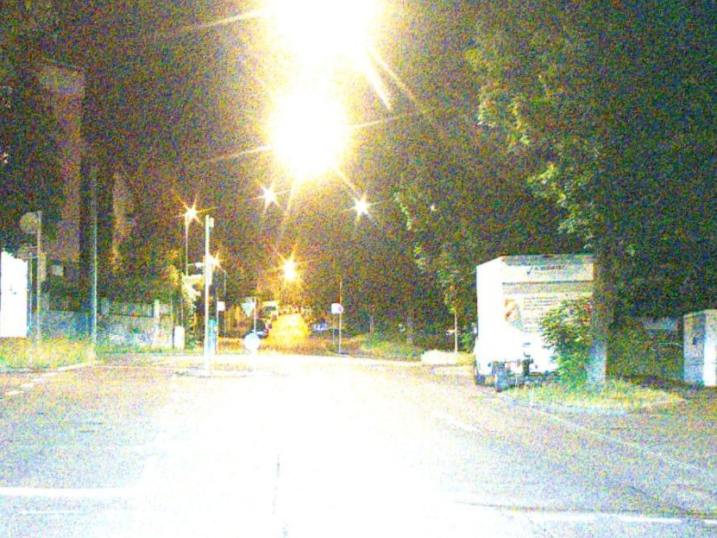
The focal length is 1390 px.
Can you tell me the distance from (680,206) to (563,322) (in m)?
5.54

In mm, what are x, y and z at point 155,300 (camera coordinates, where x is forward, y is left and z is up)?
(72734, 10626, -1578)

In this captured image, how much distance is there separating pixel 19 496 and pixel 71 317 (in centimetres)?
5626

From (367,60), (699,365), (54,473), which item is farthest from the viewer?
(367,60)

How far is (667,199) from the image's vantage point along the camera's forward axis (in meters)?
28.8

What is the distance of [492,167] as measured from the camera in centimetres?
4309

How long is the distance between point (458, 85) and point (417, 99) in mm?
1355

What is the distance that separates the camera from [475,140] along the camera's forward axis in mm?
42978

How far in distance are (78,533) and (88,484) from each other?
325 centimetres

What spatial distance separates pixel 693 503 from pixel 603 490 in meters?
0.97

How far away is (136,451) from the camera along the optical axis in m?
16.5

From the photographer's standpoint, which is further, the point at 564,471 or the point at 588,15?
the point at 588,15

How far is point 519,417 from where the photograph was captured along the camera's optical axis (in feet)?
80.0

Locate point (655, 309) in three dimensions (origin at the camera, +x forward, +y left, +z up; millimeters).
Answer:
(62617, -13258, -1727)

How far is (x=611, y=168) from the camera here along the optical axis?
87.0 feet

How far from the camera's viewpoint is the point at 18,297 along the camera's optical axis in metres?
56.6

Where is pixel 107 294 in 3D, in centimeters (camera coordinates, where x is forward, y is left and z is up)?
(7012, 1269, -122)

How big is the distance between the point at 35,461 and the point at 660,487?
6.65 metres

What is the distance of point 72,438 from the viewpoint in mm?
18074

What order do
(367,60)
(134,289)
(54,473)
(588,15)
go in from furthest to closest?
(134,289), (367,60), (588,15), (54,473)

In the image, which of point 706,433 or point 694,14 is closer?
point 706,433

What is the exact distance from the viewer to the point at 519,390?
2978 cm

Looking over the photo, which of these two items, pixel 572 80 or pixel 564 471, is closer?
pixel 564 471
